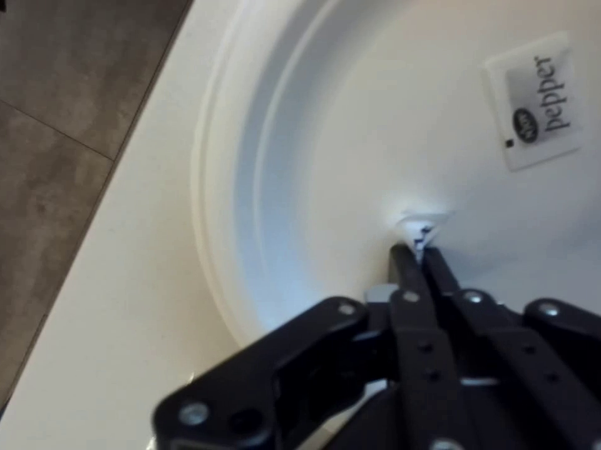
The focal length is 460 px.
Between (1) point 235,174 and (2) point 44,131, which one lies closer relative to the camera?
(1) point 235,174

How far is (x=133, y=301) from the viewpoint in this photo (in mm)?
176

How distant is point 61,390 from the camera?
191 mm

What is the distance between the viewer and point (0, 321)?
3.903 feet

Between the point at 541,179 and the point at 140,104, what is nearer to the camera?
the point at 541,179

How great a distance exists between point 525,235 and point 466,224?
23 millimetres

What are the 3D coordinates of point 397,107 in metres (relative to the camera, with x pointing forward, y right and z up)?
(0.149, 0.032, 0.039)

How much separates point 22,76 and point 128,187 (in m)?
1.01

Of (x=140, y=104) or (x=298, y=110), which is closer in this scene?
(x=298, y=110)

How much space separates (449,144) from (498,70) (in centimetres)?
2.7

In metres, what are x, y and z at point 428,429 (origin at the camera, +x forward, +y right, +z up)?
(0.071, 0.020, -0.032)

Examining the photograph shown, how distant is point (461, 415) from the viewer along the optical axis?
2.91 inches

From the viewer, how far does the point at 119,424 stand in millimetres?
196

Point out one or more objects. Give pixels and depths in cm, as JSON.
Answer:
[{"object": "white plate", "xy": [346, 149], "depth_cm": 15.5}, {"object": "flat white pepper packet", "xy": [543, 103], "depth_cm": 14.6}]

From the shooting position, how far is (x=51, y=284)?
1.15 m

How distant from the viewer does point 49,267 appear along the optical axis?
3.718 feet

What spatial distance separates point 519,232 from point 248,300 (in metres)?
0.10

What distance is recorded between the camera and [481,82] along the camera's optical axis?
0.14 metres
